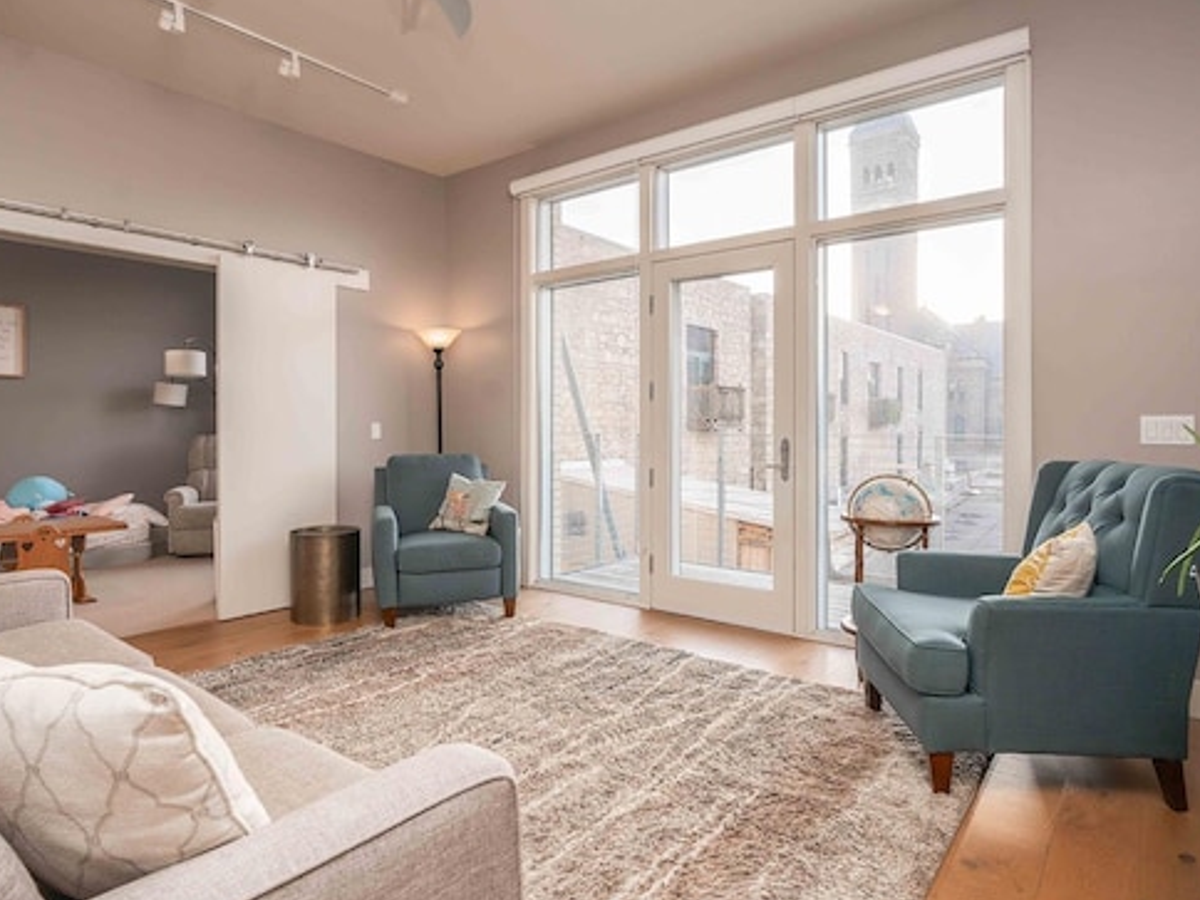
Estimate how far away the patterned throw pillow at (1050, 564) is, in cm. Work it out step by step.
Edges: (1010, 574), (1095, 573)
Actual size ≈ 25.7 cm
Apparent size = √((1095 - 1010)² + (574 - 573)²) = 85 px
Focal length ≈ 730 px
Depth = focal length × actual size / apparent size = 730 × 25.7 / 85 = 220.7 cm
